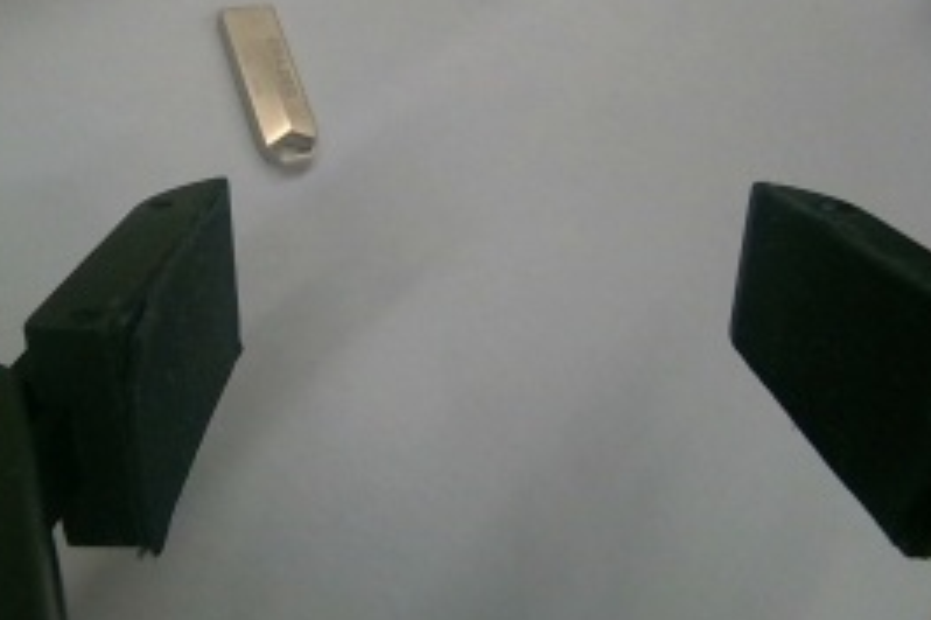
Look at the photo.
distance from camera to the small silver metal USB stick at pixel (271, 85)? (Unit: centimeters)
16.4 cm

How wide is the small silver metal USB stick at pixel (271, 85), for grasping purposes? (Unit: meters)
0.013 m

